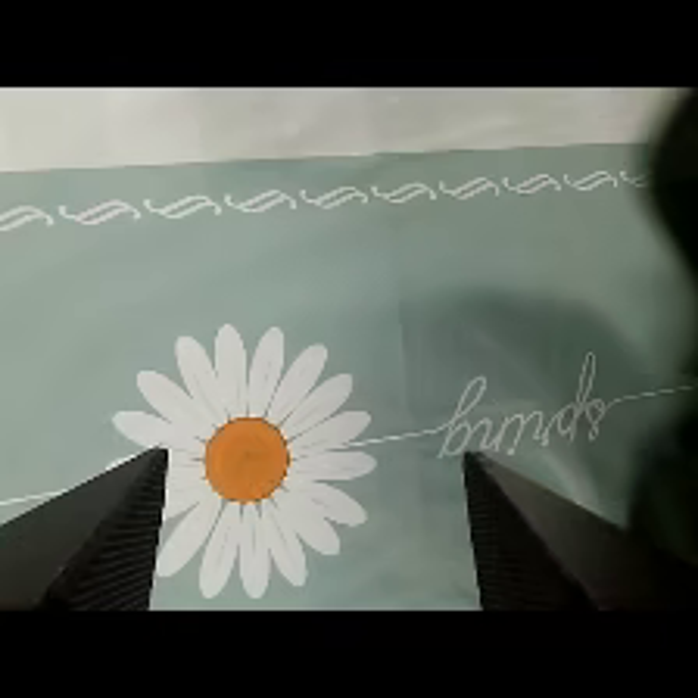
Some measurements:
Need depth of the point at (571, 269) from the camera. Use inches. Roughly 15.1 inches.
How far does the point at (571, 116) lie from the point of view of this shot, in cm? That's 38.3 centimetres.
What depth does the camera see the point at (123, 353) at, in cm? The camera is 31.7 centimetres from the point at (123, 353).
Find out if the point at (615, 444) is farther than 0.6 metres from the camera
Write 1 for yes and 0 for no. 0
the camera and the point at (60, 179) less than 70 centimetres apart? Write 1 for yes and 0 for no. 1
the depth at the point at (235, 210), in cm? 33.2 centimetres or so.
